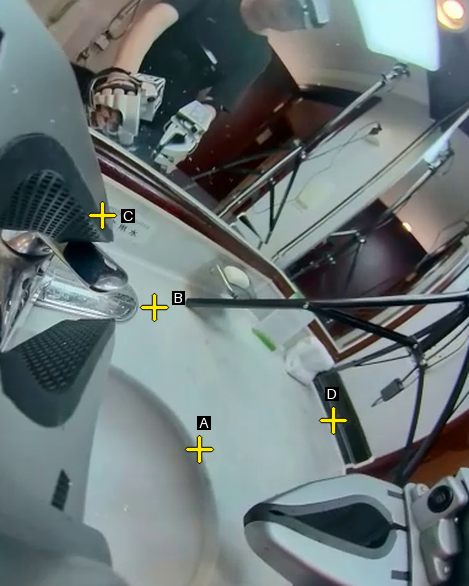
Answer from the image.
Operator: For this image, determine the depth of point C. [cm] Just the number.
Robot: 7.9
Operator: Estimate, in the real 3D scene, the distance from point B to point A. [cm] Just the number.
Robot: 19.9
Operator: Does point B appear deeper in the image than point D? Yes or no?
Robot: No
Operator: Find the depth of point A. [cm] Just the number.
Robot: 18.6
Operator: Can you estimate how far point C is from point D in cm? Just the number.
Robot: 77.1
